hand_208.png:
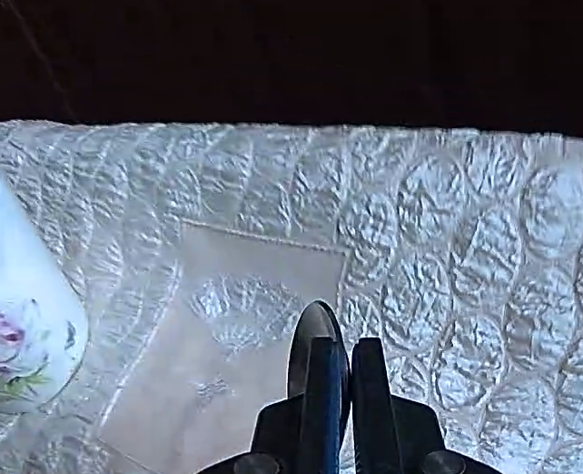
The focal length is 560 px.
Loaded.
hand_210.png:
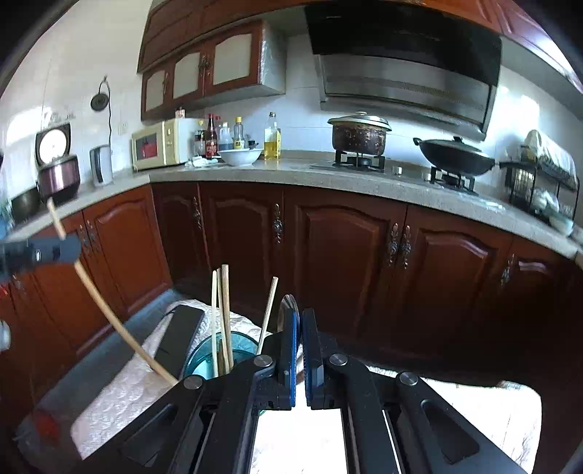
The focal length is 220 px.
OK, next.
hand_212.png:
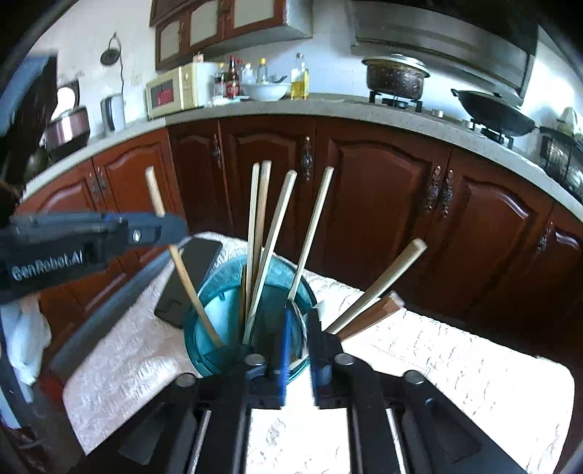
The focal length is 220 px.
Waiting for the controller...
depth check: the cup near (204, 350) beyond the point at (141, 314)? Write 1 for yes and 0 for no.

0

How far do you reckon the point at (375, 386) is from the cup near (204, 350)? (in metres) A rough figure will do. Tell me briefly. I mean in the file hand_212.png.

I'd say 0.17 m.

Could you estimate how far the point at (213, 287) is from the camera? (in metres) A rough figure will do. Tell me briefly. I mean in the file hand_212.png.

I'd estimate 0.21 m.

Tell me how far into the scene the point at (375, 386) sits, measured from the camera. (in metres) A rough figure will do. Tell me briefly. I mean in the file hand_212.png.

Roughly 0.06 m from the viewpoint.

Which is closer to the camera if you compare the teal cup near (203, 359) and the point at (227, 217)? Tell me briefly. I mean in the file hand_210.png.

It looks like the teal cup near (203, 359) is nearer.

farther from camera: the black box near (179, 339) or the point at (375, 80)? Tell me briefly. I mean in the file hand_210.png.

Looks like the point at (375, 80).

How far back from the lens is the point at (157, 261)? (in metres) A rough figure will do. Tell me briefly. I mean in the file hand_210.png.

It's 1.15 m away.

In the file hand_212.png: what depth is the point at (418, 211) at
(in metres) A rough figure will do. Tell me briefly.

It's 0.59 m away.

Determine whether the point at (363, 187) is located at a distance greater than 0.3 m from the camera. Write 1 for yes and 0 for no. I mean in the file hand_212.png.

1

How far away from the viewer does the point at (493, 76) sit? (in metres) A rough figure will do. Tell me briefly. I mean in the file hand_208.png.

Close to 0.71 m.

